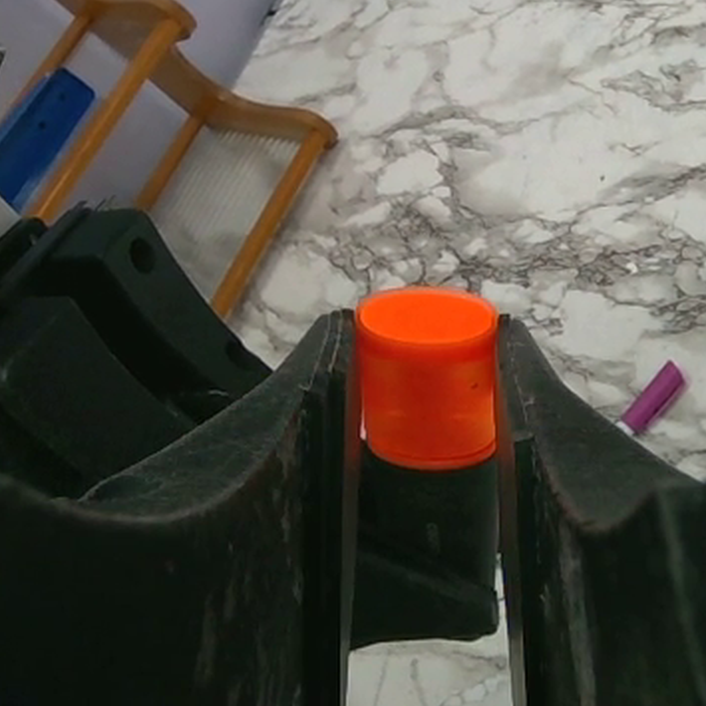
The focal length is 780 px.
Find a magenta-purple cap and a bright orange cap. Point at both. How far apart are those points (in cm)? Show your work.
Magenta-purple cap: at (661, 392), depth ≈ 41.2 cm
Bright orange cap: at (426, 339), depth ≈ 13.5 cm
Difference in the image plane ≈ 13.0 cm
Depth difference = 41.2 - 13.5 = 27.7 cm
Distance = √(difference in the image plane² + depth difference²) = √(13.0² + 27.7²) = 30.6 cm
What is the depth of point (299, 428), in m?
0.093
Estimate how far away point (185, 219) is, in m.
0.696
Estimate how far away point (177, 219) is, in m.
0.699
